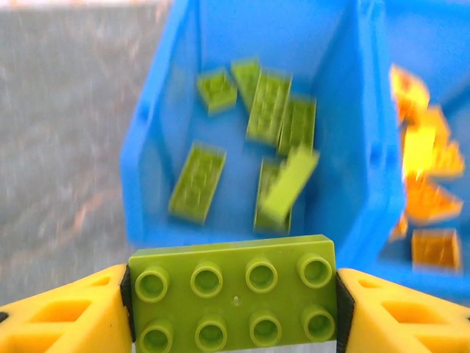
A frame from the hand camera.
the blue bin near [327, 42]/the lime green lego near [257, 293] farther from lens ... the blue bin
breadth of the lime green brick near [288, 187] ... 0.8 inches
